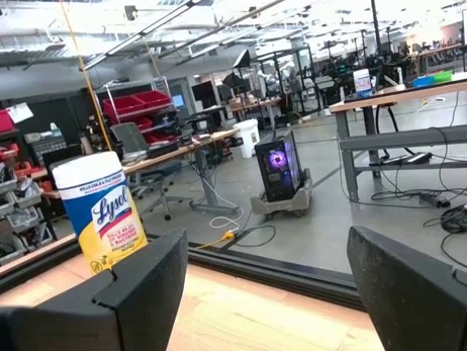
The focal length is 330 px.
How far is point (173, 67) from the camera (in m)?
4.84
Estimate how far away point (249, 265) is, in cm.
47.8
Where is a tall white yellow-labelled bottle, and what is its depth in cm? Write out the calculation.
Location: (90, 180)
Edge pixels: (72, 221), (130, 198)
Span in pixels = sqrt((130 - 72)**2 + (221 - 198)**2) = 62 px
Actual span ~ 9.5 cm
Distance from the camera = focal length * actual span / span in pixels = 330 * 9.5 / 62 = 50.6 cm
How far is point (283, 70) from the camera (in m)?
4.85
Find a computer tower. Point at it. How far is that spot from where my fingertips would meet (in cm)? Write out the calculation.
Where the fingertips would meet: at (267, 240), depth ~ 10.9 cm
Computer tower: at (277, 155), depth ~ 250.7 cm
Ahead = object depth - fingertip depth = 250.7 - 10.9 = 239.8 cm
Right of the fingertips ~ 30.8 cm
Down from the fingertips ~ -23.9 cm
Distance = sqrt(ahead**2 + right**2 + down**2) = sqrt(239.8**2 + 30.8**2 + (-23.9)**2) = 242.9 cm
